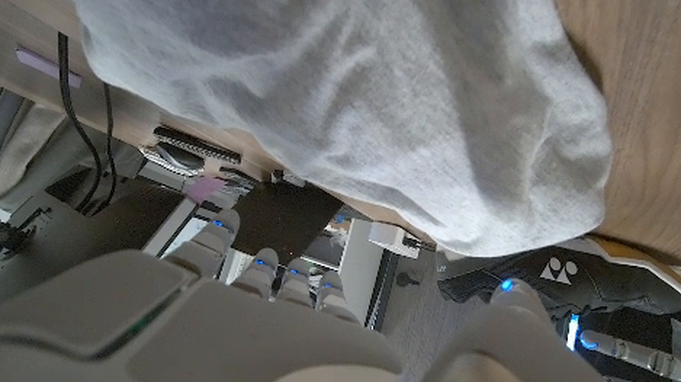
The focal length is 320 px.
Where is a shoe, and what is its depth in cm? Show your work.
Location: (590, 273)
Edge pixels: (438, 285), (675, 273)
Apparent size = √((675 - 438)² + (285 - 273)²) = 237 px
Actual size ≈ 26.6 cm
Distance from the camera = focal length × actual size / apparent size = 320 × 26.6 / 237 = 35.9 cm
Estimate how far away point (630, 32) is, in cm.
13.3
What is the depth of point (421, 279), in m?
2.021
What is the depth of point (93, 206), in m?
0.578
